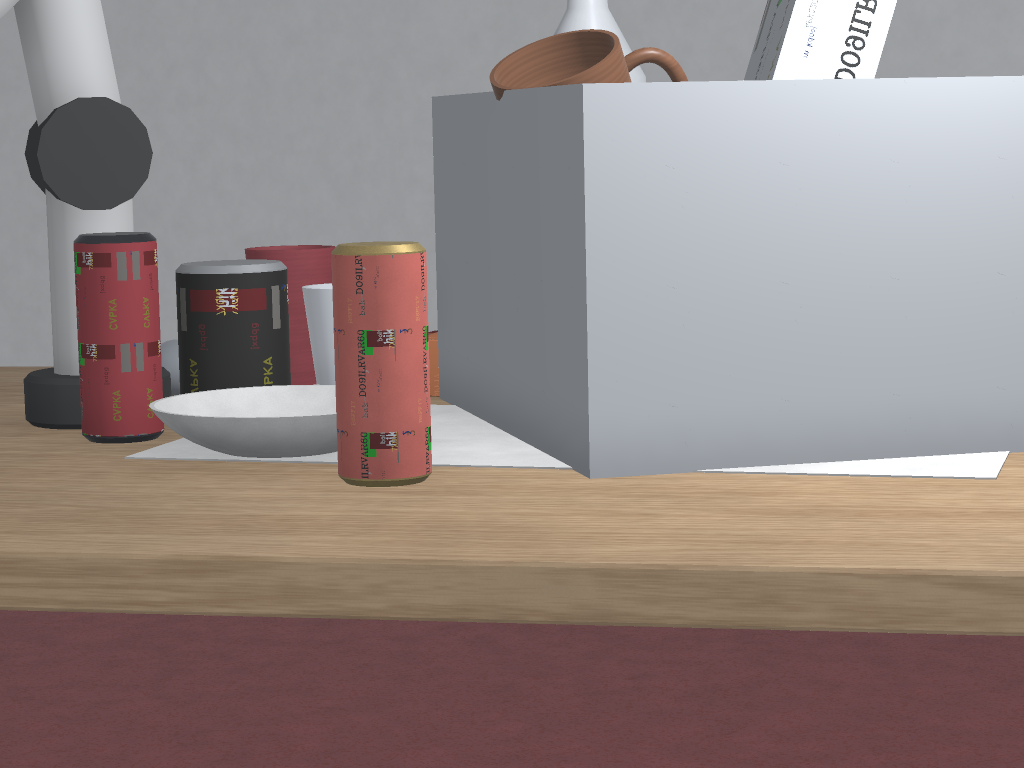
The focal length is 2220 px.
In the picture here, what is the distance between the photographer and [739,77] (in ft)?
17.511

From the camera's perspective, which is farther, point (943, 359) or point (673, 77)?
point (673, 77)

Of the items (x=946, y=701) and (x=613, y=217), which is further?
(x=946, y=701)

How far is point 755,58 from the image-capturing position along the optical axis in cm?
146.4

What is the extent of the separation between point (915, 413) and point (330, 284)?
50.9cm

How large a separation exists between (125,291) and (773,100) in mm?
440

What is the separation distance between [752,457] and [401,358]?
0.211m

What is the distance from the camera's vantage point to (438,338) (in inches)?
63.87

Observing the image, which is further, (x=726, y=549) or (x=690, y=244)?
(x=690, y=244)

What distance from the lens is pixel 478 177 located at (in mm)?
1472

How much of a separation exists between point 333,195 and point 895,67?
63.71 inches

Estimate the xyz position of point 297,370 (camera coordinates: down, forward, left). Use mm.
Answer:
(-10, 1655, 160)

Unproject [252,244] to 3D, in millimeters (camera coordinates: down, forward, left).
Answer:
(-386, 6122, 717)

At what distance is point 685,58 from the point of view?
540.3cm

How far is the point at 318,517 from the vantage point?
113.9 cm

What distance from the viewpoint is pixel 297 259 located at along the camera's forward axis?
64.48 inches

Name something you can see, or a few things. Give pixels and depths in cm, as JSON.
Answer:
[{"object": "can", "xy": [118, 336], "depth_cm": 141.6}]

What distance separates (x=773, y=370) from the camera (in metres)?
1.263
